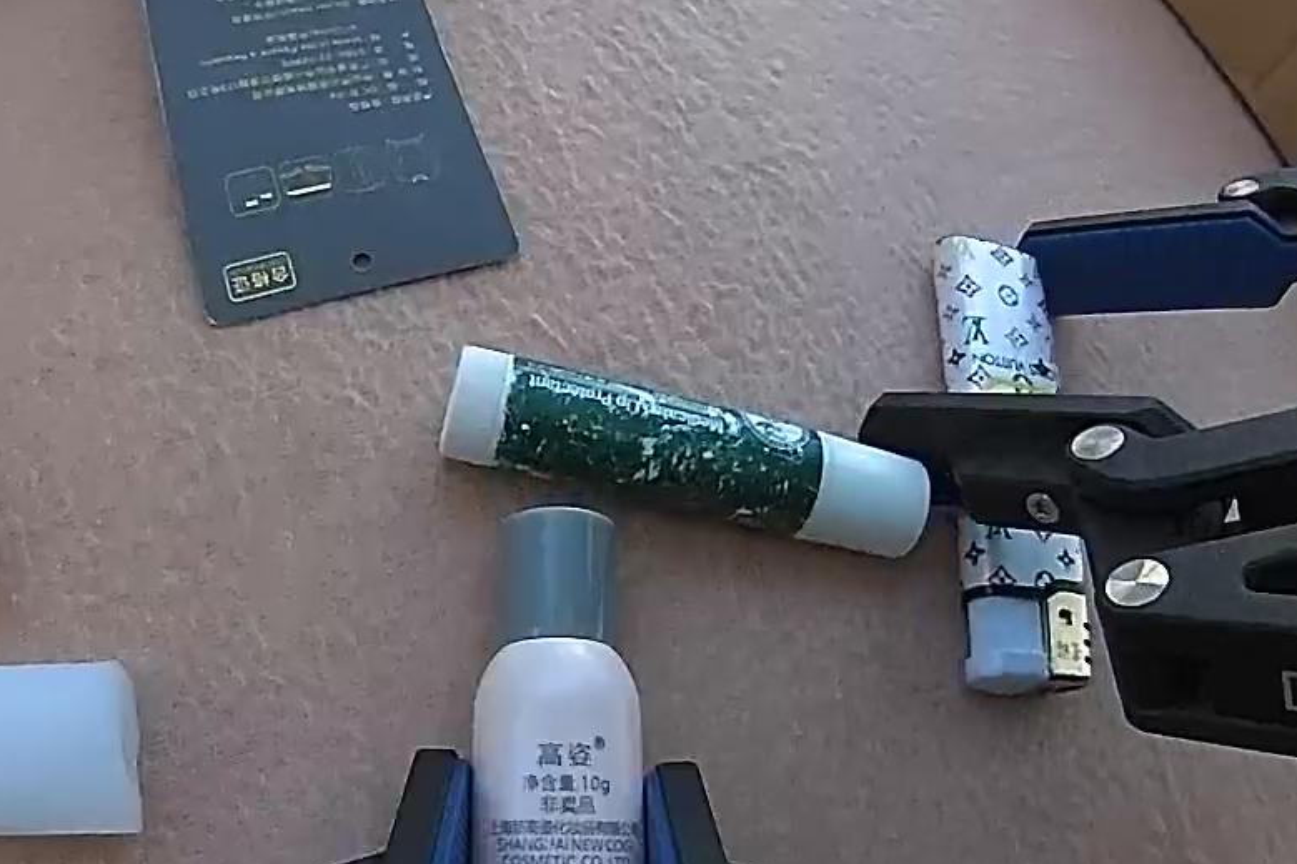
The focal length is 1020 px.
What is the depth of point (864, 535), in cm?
14.1
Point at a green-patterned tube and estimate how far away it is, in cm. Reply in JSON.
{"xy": [516, 413], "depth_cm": 13.1}
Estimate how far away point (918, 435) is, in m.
0.145
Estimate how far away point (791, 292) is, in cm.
16.7
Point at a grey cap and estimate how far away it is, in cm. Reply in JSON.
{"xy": [553, 548], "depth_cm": 12.6}
